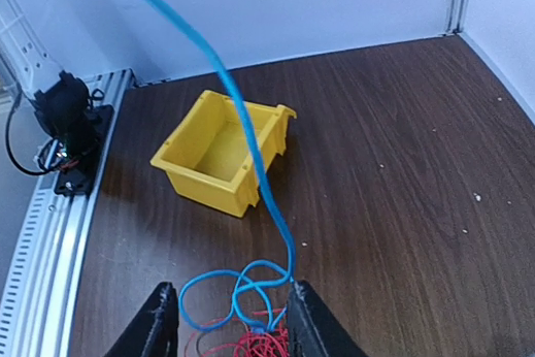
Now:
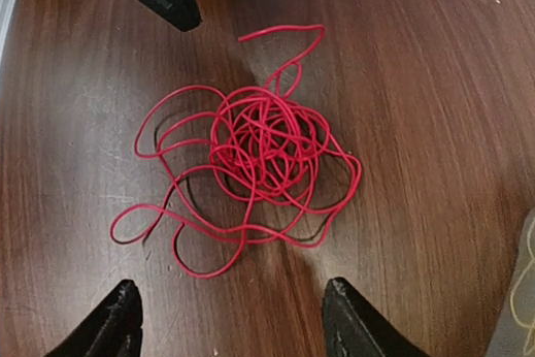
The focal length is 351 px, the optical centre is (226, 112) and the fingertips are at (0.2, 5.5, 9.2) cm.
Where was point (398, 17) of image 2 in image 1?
[376, 262]
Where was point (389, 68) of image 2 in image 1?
[363, 303]
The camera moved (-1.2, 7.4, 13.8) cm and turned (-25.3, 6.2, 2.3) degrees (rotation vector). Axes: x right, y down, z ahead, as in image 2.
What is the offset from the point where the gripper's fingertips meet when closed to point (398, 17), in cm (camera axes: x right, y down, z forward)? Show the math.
Match in image 1: (376, 262)
Lens distortion: too large to triangulate
Depth ≈ 25.8 cm
Right of the camera ≈ 14.2 cm
Down from the camera ≈ -7.9 cm
From the fingertips = (right, down, depth) - fingertips = (14.2, -7.9, 25.8) - (0.2, 5.5, 9.2) = (14.0, -13.4, 16.6) cm
Between the fingers? no
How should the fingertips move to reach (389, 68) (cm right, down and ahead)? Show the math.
Match in image 1: (363, 303)
Lens distortion: too large to triangulate
Depth ≈ 24.3 cm
Right of the camera ≈ 12.2 cm
Down from the camera ≈ -3.3 cm
From the fingertips = (right, down, depth) - fingertips = (12.2, -3.3, 24.3) - (0.2, 5.5, 9.2) = (12.0, -8.8, 15.1) cm
Between the fingers? no
